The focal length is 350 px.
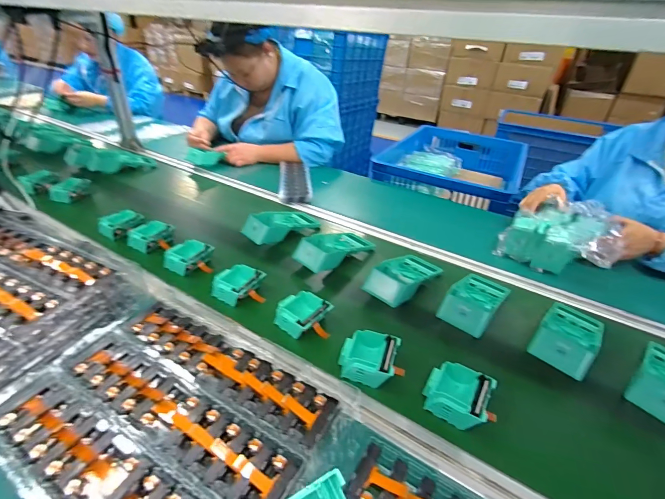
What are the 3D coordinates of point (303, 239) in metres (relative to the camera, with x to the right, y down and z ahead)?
(-0.061, -0.021, 0.736)

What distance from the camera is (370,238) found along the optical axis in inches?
35.94

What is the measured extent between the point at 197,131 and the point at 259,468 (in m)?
1.204

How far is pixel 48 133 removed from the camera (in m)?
1.311

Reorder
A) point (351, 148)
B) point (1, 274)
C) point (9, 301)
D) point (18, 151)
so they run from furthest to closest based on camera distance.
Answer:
point (351, 148)
point (18, 151)
point (1, 274)
point (9, 301)

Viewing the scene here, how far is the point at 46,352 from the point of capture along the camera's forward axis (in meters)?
0.470

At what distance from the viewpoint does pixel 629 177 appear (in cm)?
96.7

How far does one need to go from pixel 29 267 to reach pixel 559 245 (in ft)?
3.318

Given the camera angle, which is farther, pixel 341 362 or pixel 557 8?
pixel 341 362

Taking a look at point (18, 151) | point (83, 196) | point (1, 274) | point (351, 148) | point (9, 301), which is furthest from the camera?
point (351, 148)

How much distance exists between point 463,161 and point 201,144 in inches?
50.07

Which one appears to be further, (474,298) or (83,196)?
(83,196)

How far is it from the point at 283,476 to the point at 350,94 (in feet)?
7.176

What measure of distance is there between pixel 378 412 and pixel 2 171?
1.019 m

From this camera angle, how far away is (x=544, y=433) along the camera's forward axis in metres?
0.619

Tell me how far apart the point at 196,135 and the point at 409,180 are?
0.781 metres

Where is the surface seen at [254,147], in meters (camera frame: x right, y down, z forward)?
(-0.280, -0.366, 1.243)

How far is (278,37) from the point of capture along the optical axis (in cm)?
201.3

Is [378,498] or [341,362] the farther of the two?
[341,362]

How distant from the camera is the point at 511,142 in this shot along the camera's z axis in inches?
66.17

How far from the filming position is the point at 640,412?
1.693 ft

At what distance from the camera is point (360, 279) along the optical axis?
0.736 meters

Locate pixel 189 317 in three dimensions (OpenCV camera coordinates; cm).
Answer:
(-22.3, 10.6, 54.2)
